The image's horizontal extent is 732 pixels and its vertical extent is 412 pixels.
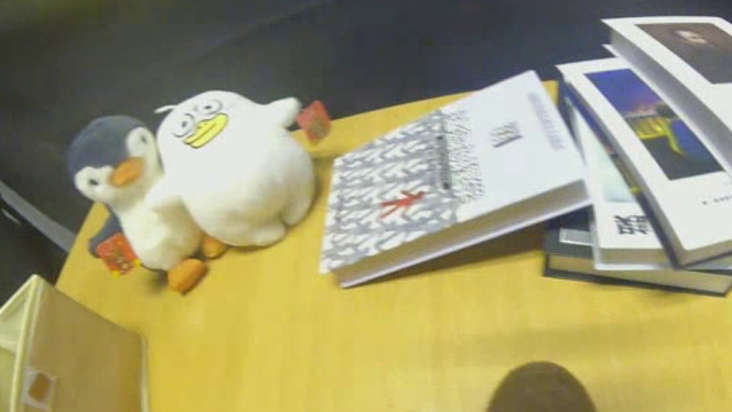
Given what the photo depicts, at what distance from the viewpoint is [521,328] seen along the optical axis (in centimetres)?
31.1

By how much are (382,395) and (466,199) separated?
0.185m

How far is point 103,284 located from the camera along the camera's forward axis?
1.776 feet

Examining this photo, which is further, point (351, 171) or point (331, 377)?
point (351, 171)

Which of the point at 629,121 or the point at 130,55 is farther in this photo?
the point at 130,55

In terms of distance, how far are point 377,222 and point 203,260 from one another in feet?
0.820

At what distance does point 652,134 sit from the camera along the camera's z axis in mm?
260

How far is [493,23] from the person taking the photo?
0.526m

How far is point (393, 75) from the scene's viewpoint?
0.606 meters

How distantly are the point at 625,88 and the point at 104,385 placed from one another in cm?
57.5

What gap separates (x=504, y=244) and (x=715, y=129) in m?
0.222

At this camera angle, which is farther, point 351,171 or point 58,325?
point 351,171

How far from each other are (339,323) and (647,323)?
26.5 cm

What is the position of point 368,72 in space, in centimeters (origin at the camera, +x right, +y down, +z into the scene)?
(0.1, -22.6, 60.7)

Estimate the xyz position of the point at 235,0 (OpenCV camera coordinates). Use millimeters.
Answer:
(-183, -341, 522)

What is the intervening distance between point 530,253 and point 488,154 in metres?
0.110

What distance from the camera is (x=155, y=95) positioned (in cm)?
64.0

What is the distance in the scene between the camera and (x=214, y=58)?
1.948 feet

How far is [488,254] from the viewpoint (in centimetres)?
37.3

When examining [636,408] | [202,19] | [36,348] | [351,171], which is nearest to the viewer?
[636,408]

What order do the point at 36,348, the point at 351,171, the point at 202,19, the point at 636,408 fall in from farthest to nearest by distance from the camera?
the point at 202,19
the point at 351,171
the point at 36,348
the point at 636,408

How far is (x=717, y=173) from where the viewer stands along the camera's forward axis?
21.4 cm

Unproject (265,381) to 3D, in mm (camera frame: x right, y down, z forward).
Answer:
(-93, 176, 347)
